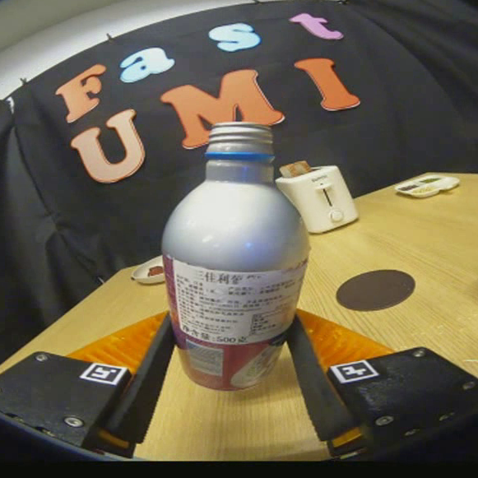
Where would you grab the white toaster, its right or left side, to pull it in toward the middle of the image?
[a] left
[b] right
a
If this photo were rotated 180 degrees, would the white toaster end up right of centre?
[a] no
[b] yes
a
Would the white toaster lead if the white toaster and the silver bottle @ <235, 245> got reeled in toward the camera together?
[a] yes
[b] no
b
